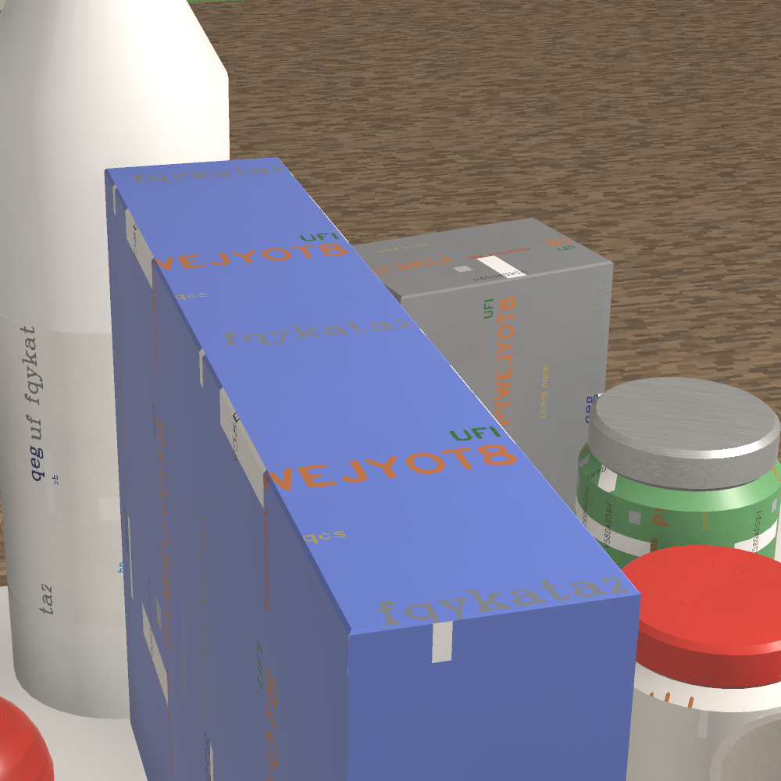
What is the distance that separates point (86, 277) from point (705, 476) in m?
0.216

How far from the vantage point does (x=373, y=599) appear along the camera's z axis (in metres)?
0.349

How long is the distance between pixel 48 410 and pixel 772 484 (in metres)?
0.250

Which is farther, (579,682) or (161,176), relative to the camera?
(161,176)

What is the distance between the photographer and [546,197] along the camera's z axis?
3.499 metres

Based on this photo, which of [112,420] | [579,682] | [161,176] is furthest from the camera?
[112,420]

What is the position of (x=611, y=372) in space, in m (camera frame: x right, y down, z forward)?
(0.327, -0.026, 2.727)

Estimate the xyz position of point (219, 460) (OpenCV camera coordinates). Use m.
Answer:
(-0.041, 0.017, 0.449)

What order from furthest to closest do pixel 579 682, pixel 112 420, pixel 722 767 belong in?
1. pixel 112 420
2. pixel 722 767
3. pixel 579 682

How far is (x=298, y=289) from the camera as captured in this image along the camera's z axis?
501 millimetres

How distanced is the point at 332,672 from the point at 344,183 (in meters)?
3.237

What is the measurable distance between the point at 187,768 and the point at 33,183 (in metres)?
0.198

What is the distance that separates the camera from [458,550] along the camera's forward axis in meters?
0.367

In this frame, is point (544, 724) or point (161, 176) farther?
point (161, 176)

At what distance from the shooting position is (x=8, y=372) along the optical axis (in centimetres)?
64.7

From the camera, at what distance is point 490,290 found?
0.663 metres

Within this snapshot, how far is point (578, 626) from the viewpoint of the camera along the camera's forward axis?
35.3cm

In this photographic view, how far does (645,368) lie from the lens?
2.745 meters

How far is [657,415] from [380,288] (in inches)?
6.40

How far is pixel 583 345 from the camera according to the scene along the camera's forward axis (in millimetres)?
692

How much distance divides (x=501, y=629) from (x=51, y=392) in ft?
1.064

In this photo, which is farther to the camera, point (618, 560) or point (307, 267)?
point (618, 560)

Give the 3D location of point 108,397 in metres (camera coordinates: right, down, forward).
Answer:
(-0.097, 0.002, 0.636)
